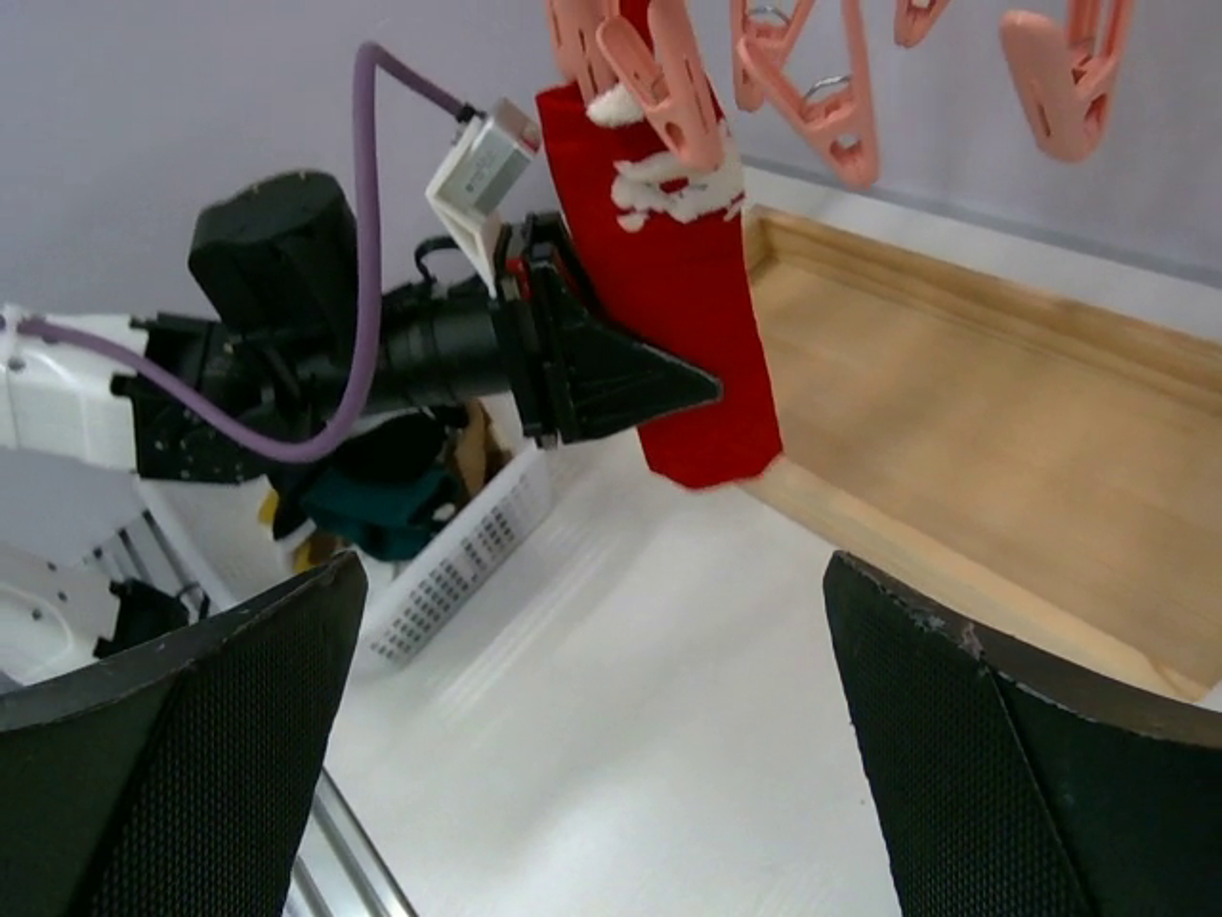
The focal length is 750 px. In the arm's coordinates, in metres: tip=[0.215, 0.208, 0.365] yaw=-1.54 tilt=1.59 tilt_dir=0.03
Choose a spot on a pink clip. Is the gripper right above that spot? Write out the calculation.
Pink clip: pixel (669, 86)
Spot straight below the gripper: (788, 905)
Gap right in the picture ≈ 0.028 m, ignoring height (the point only appears left of the landing spot because of the viewpoint)
Gap up in the picture ≈ 0.184 m
Picture right, in the arm's axes = (cos(yaw), sin(yaw)) = (cos(-1.54), sin(-1.54)) = (0.031, -1.000)
Picture up, in the arm's axes = (-sin(yaw), cos(yaw)) = (1.000, 0.031)
Move = gap right × picture right + gap up × picture up = 0.028 × (0.031, -1.000) + 0.184 × (1.000, 0.031) = (0.185, -0.022) m
New position = tip + move = (0.215, 0.208) + (0.185, -0.022) = (0.400, 0.186) m
Distance to move = √(0.185² + (-0.022)²) = 0.186 m
Lined up (within 0.02 m)? 0.186 ≥ 0.02, so no
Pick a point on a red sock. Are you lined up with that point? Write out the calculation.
Red sock: pixel (669, 276)
Spot straight below the gripper: (788, 905)
Gap right in the picture ≈ 0.006 m, ignoring height (the point only appears left of the landing spot because of the viewpoint)
Gap up in the picture ≈ 0.211 m
Picture right, in the arm's axes = (cos(yaw), sin(yaw)) = (cos(-1.54), sin(-1.54)) = (0.031, -1.000)
Picture up, in the arm's axes = (-sin(yaw), cos(yaw)) = (1.000, 0.031)
Move = gap right × picture right + gap up × picture up = 0.006 × (0.031, -1.000) + 0.211 × (1.000, 0.031) = (0.211, 0.001) m
New position = tip + move = (0.215, 0.208) + (0.211, 0.001) = (0.426, 0.209) m
Distance to move = √(0.211² + 0.001²) = 0.211 m
Lined up (within 0.02 m)? 0.211 ≥ 0.02, so no
